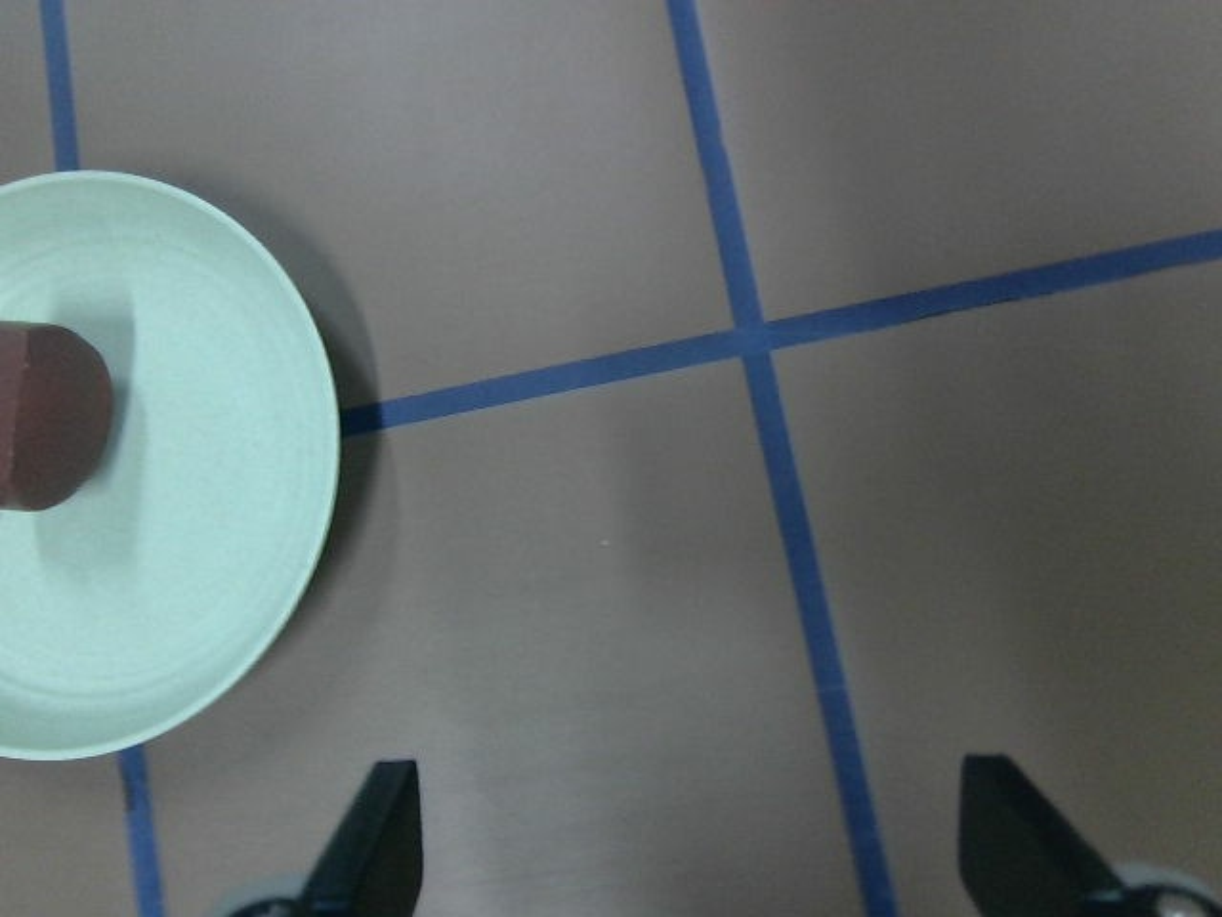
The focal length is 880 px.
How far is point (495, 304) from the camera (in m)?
0.312
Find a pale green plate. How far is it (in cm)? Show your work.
Pixel: (146, 591)
Opposite edges: (168, 186), (168, 728)
Apparent span = 728 - 186 = 542 px
Actual span ≈ 18.0 cm
Distance = focal length × actual span / apparent span = 880 × 18.0 / 542 = 29.2 cm
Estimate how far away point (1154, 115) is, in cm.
29.6
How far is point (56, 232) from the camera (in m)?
0.320
